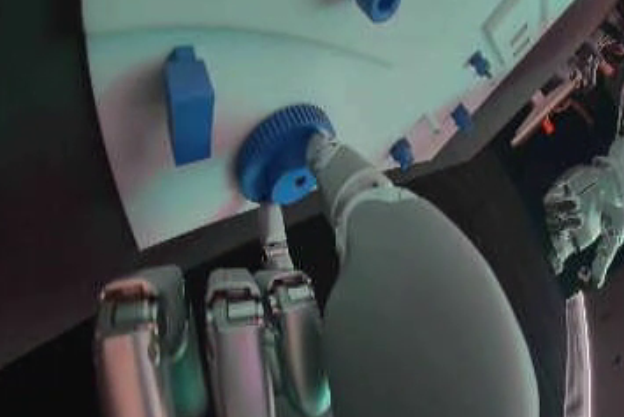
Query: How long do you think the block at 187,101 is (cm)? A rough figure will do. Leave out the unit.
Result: 3
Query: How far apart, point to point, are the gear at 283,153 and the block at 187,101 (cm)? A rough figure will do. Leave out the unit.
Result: 7
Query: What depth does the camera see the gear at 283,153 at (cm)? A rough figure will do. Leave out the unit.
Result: 12
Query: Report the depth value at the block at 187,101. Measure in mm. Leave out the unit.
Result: 49
